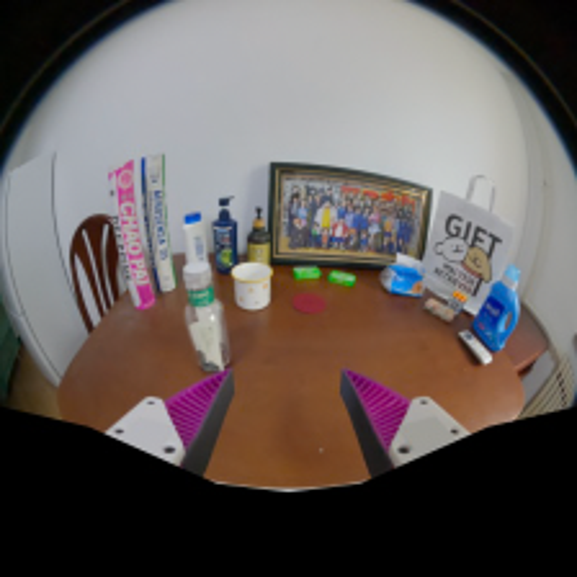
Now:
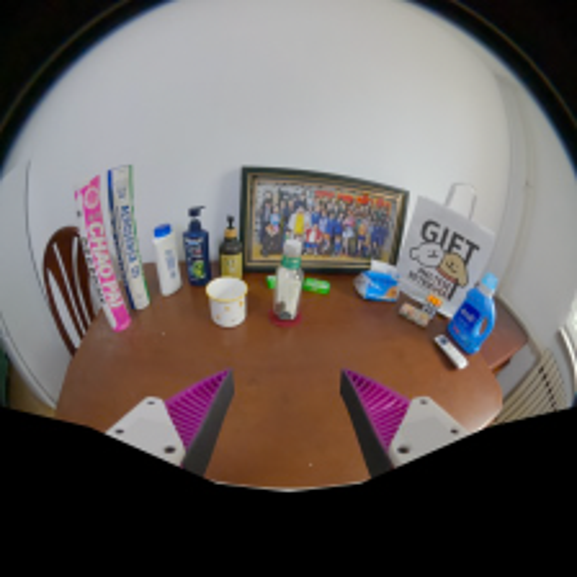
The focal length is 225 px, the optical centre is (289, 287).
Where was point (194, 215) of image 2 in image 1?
[224, 204]
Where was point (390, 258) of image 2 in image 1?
[416, 255]
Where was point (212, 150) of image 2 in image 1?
[242, 147]
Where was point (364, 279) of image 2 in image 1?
[390, 273]
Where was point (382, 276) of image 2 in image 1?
[407, 271]
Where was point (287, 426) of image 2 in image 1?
[300, 407]
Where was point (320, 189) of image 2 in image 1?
[346, 185]
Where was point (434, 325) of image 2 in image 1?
[459, 321]
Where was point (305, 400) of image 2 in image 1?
[322, 383]
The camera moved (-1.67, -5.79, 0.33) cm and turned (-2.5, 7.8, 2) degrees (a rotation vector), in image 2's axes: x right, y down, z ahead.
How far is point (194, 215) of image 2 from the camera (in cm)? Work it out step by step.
Match in image 1: (224, 204)
Lens distortion: too large to triangulate
Depth by eye: about 53.8 cm
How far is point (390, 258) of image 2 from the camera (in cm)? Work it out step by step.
Match in image 1: (416, 255)
Lens distortion: too large to triangulate
Depth by eye: about 82.2 cm
